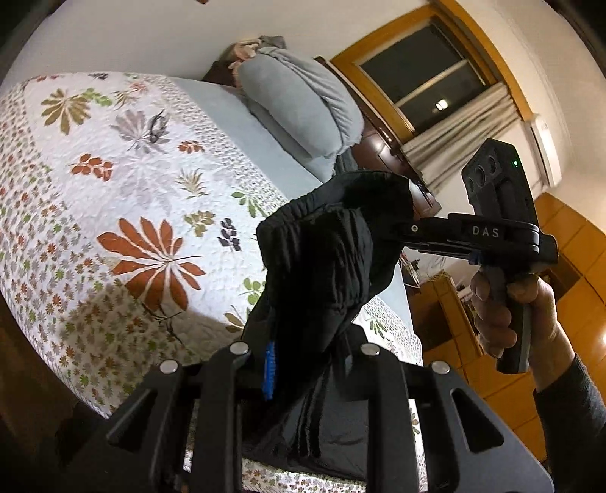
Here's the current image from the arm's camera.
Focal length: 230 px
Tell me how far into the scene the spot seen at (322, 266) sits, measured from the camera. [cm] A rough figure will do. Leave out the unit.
10
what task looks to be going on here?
Someone is handling a black garment over a bed using hand-held grippers.
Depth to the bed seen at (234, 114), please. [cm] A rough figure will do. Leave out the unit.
89
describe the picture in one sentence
A bedroom view with a black piece of clothing held up over a bed with a floral quilt, a gripper at the bottom edge and a hand holding another black device marked DAS on the right.
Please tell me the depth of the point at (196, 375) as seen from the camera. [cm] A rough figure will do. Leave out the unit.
7
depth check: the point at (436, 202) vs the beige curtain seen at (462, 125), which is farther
point at (436, 202)
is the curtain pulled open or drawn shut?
Pulled open
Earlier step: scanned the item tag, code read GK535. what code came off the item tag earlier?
GK535
